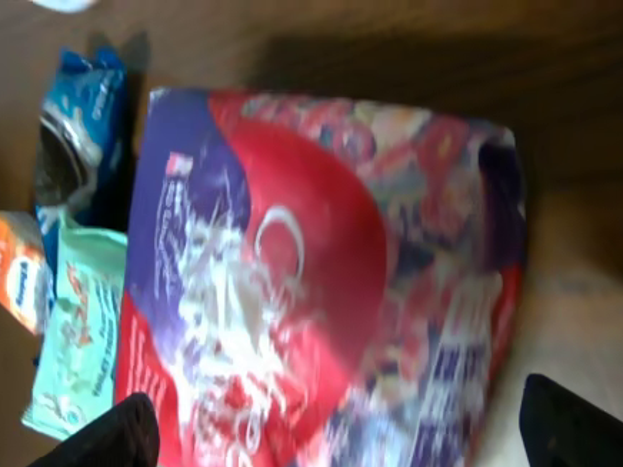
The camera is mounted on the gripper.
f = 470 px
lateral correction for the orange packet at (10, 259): left
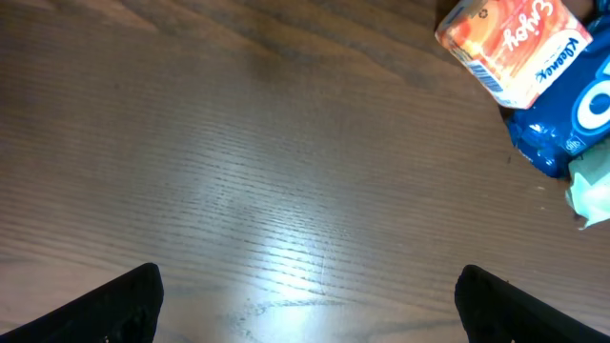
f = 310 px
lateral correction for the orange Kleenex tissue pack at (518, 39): right
